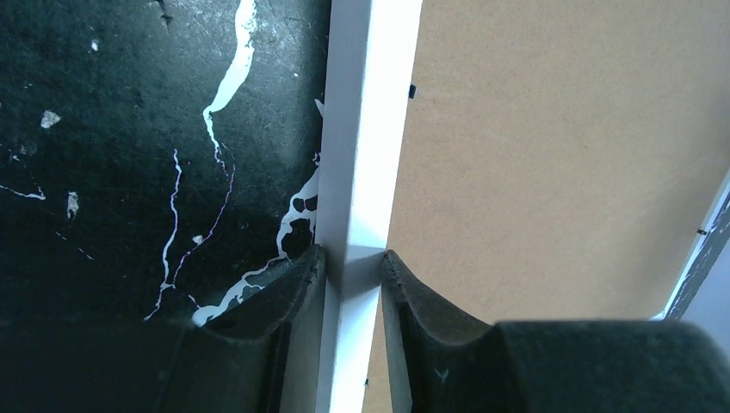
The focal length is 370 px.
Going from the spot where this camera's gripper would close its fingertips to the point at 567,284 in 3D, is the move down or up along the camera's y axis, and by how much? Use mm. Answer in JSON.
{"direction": "down", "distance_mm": 38}

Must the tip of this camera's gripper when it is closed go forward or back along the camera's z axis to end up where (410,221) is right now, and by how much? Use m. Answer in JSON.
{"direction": "forward", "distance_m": 0.021}

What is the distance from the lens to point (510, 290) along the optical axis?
9.28 inches

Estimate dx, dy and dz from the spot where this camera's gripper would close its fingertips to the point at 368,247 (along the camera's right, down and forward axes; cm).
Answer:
(0.6, -0.4, -1.6)

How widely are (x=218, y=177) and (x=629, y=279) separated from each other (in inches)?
14.49

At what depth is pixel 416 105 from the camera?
0.487 ft

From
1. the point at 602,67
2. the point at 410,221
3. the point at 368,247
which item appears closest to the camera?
the point at 368,247

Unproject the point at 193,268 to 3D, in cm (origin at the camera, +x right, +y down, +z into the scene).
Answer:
(-5.8, 2.1, 13.1)

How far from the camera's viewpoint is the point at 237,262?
14.0cm

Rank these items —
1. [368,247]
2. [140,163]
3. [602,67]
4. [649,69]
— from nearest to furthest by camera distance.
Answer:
[140,163]
[368,247]
[602,67]
[649,69]

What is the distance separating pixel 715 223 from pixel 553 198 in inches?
12.52

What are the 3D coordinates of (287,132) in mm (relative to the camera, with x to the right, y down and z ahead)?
(-25, -27, 131)

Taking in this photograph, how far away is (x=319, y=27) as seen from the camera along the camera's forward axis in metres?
0.123

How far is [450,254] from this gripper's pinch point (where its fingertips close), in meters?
0.066

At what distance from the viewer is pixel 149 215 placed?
117 millimetres

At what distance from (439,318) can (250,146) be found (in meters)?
0.084

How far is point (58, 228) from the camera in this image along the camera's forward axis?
106 millimetres

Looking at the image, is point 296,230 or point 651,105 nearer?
point 296,230

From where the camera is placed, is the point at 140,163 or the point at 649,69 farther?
the point at 649,69

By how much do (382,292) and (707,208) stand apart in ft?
1.335

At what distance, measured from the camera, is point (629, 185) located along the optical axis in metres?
0.258

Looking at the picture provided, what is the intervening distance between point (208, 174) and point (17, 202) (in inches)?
1.94

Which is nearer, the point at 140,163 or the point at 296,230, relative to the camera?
the point at 140,163

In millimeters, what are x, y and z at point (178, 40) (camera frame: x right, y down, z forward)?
(-50, -48, 103)

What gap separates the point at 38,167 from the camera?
98 mm

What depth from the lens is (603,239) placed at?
27.3 centimetres

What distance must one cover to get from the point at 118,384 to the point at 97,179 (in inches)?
3.80
